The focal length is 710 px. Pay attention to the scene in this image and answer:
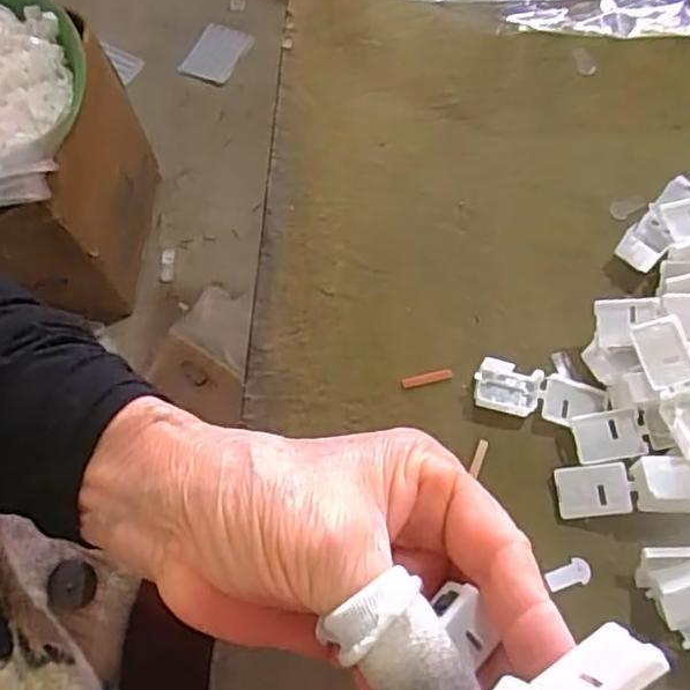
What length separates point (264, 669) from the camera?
0.259m

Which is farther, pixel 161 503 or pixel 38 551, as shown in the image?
pixel 38 551

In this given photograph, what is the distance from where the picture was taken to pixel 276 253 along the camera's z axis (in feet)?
1.077

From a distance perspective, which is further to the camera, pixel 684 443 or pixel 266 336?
pixel 266 336

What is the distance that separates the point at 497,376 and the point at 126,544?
15.9 centimetres

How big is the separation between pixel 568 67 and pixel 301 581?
31.6 centimetres

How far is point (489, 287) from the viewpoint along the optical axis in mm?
324

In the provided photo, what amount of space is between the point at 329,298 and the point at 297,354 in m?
0.030

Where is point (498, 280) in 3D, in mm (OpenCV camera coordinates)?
(70, -30, 326)

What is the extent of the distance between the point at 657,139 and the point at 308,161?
17.6 cm

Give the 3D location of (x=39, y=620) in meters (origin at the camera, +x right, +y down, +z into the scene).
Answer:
(-0.124, 0.112, 0.295)

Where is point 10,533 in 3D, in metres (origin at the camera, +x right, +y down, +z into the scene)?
(-0.148, 0.083, 0.321)

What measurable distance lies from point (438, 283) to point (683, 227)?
0.114 m

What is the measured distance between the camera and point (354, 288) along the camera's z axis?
32.1cm

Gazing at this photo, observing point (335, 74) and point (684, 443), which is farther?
point (335, 74)

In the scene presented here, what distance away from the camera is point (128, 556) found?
0.731ft

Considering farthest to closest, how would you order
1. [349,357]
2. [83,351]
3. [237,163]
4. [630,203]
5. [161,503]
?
[237,163], [630,203], [349,357], [83,351], [161,503]

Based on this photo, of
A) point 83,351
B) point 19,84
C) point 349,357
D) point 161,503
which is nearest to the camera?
point 161,503

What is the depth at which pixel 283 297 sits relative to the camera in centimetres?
31.8

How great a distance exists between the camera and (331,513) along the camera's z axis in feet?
0.632

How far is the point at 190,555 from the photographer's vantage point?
20.4cm

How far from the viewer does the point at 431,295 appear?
1.059 feet

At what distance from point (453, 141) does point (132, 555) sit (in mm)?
248
